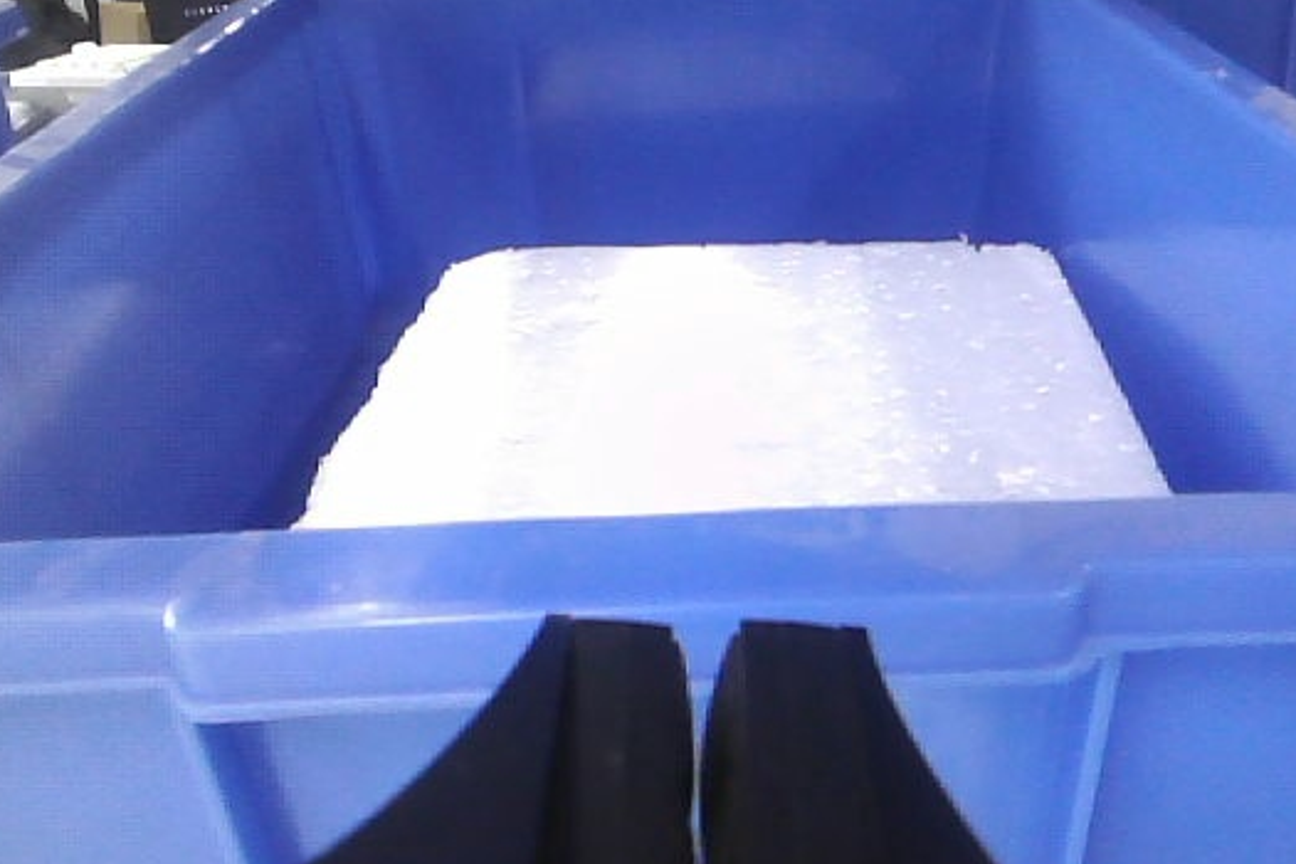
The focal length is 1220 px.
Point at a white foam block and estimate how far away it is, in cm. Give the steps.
Pixel: (571, 381)
Edges: (376, 390), (1104, 363)
Apparent size = √((1104 - 376)² + (390 - 363)²) = 729 px
Physical size ≈ 23.8 cm
Depth = focal length · physical size / apparent size = 1220 · 23.8 / 729 = 39.8 cm
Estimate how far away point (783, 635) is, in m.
0.11
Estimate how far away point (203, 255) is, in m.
0.42
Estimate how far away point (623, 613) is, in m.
0.16
